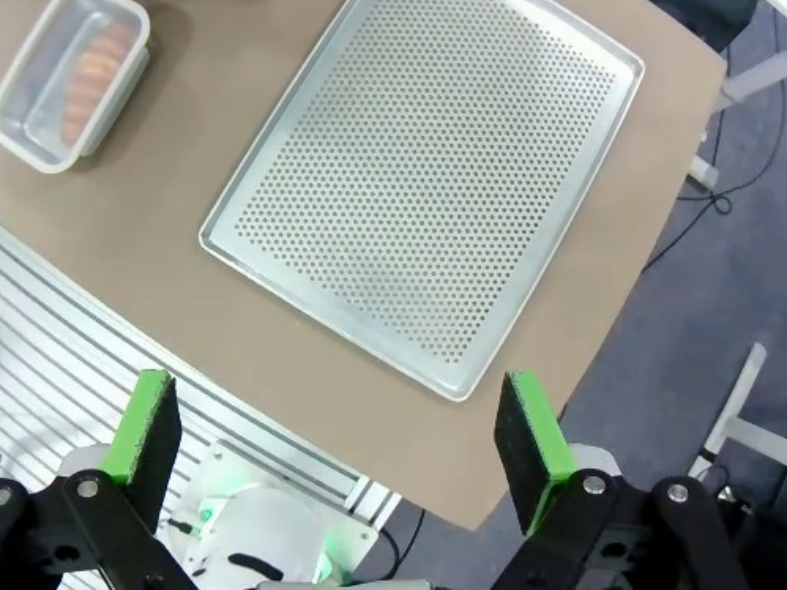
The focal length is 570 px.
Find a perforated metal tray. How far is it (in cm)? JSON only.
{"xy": [404, 196], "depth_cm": 55.1}
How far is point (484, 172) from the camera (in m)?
0.547
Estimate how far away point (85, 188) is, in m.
0.573
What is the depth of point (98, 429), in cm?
69.3
